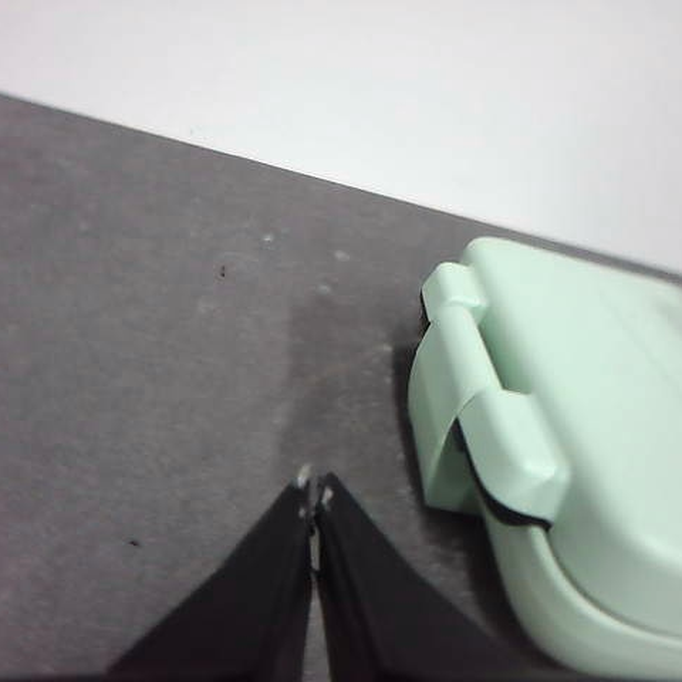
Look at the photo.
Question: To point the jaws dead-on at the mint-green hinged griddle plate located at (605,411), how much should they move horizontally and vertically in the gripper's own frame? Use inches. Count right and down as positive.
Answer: (4.4, 1.7)

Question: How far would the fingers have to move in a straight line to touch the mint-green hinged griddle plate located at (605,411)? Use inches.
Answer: 6.7

